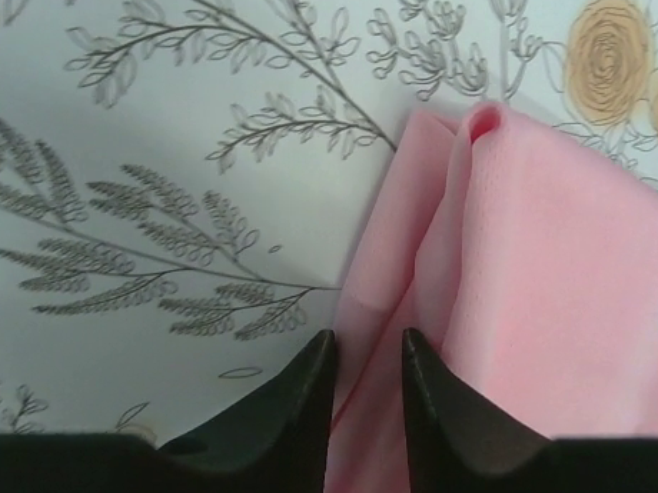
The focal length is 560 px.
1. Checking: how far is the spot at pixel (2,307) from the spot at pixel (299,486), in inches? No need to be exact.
3
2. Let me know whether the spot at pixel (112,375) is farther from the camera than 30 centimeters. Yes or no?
no
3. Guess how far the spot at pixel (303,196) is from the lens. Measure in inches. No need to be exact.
6
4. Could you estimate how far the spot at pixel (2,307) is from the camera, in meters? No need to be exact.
0.12
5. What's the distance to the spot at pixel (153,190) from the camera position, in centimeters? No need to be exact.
13
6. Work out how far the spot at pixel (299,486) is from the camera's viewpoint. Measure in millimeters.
86
